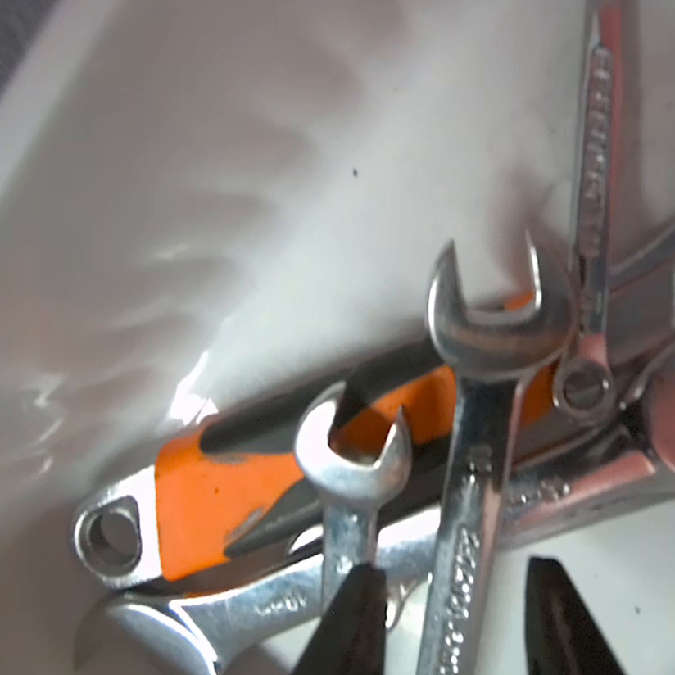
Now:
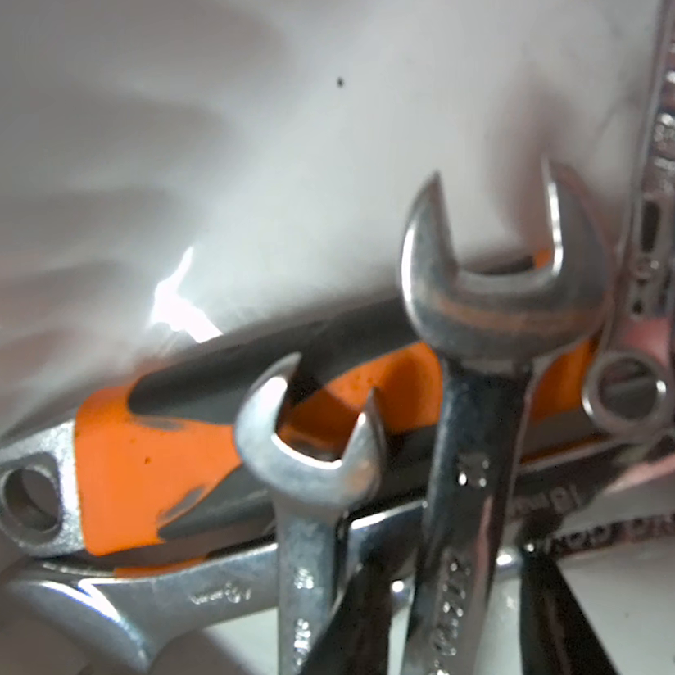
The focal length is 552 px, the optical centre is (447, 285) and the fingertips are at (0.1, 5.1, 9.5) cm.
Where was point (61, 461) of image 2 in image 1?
[140, 502]
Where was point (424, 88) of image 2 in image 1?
[418, 175]
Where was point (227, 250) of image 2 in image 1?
[273, 304]
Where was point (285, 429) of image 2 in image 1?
[334, 443]
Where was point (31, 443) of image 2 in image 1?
[115, 489]
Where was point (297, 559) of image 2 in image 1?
[340, 548]
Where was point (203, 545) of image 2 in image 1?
[261, 561]
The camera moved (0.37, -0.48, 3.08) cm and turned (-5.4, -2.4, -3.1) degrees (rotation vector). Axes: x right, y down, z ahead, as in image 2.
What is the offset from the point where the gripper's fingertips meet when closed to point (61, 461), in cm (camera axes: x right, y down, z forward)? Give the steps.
Same point in image 1: (140, 502)
Lens distortion: small
Without the rotation = (140, 502) rotated by (5.4, 2.4, 3.1) degrees = (169, 425)
Parallax in x = 169 - 61 = 108 px
Pixels from centre = 169 - 447 = -278 px
Depth = (focal length · move right - pixels from centre · move ahead) / parallax = (552 · 0.37 - (-278) · 3.08) / 108 = (204.24 - (-856.24)) / 108 = 1060.48 / 108 = 9.8 cm
Right of the camera ≈ -6.9 cm
Down from the camera ≈ 2.9 cm
From the fingertips = (right, down, depth) - fingertips = (-6.9, 2.9, 9.8) - (0.1, 5.1, 9.5) = (-7.0, -2.2, 0.3) cm
Between the fingers? no
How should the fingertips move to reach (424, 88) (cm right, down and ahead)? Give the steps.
Same point in image 1: (418, 175)
Lens distortion: small
Without the rotation = (418, 175) rotated by (5.4, 2.4, 3.1) degrees = (448, 119)
Parallax in y = 119 - 88 = 31 px
Pixels from centre = 119 - 285 = -166 px
Depth = (focal length · move down - pixels from centre · move ahead) / parallax = (552 · (-0.48) - (-166) · 3.08) / 31 = (-264.96 - (-511.28)) / 31 = 246.32 / 31 = 7.9 cm
Right of the camera ≈ -0.3 cm
Down from the camera ≈ -2.6 cm
From the fingertips = (right, down, depth) - fingertips = (-0.3, -2.6, 7.9) - (0.1, 5.1, 9.5) = (-0.4, -7.7, -1.6) cm
Between the fingers? no
